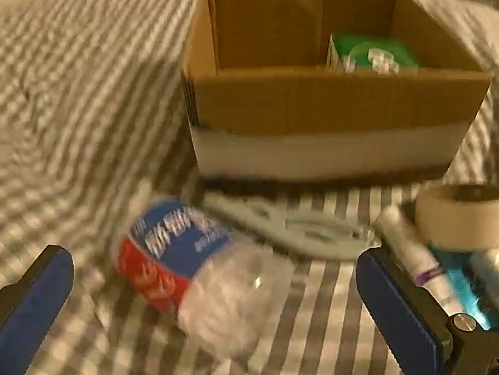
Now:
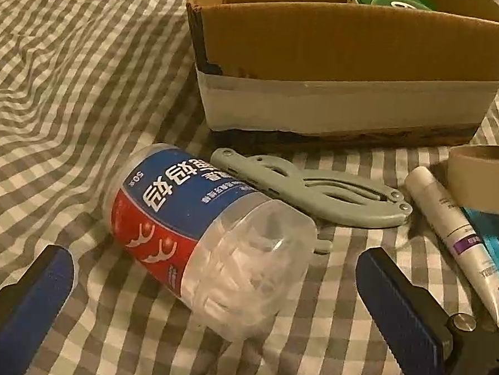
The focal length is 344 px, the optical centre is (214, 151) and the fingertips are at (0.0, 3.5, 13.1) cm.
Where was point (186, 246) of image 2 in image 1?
[182, 284]
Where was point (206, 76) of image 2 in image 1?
[197, 131]
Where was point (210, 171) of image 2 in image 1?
[201, 220]
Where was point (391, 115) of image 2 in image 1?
[366, 159]
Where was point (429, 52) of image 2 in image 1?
[399, 108]
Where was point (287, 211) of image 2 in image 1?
[267, 254]
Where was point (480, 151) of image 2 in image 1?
[447, 190]
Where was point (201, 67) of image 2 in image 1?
[193, 123]
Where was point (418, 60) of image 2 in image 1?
[389, 114]
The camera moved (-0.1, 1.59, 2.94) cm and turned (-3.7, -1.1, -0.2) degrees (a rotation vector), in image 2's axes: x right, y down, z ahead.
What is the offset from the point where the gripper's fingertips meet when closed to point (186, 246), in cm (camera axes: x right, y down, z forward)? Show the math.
Same point in image 1: (182, 284)
Lens distortion: too large to triangulate
Depth by eye ≈ 12.8 cm
Right of the camera = (x − centre x) × depth / focal length = (186 − 214) × 12.8 / 344 = -1.0 cm
Down from the camera = (y − centre y) × depth / focal length = (246 − 151) × 12.8 / 344 = 3.5 cm
From the fingertips = (right, down, depth) − fingertips = (-1.0, 3.5, 12.8) − (0.0, 3.5, 13.1) = (-1.0, 0.0, -0.3) cm
Is that point where the fingertips would close? yes
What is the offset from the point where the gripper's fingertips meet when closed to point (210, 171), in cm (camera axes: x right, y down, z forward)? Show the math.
Same point in image 1: (201, 220)
Lens distortion: small
Corrected for the turn = (201, 220) rotated by (3.7, 1.1, 0.2) degrees = (208, 197)
Shift in y = 197 − 171 = 26 px
Pixels from centre = 197 − 151 = 46 px
Depth = (focal length × move down − pixels from centre × move ahead) / shift = (344 × 1.59 − 46 × 2.94) / 26 = (546.96 − 135.24) / 26 = 411.72 / 26 = 15.8 cm
Right of the camera = (x − centre x) × depth / focal length = (210 − 214) × 15.8 / 344 = -0.2 cm
Down from the camera = (y − centre y) × depth / focal length = (171 − 151) × 15.8 / 344 = 0.9 cm
From the fingertips = (right, down, depth) − fingertips = (-0.2, 0.9, 15.8) − (0.0, 3.5, 13.1) = (-0.2, -2.6, 2.7) cm
Is that point where the fingertips would close? no
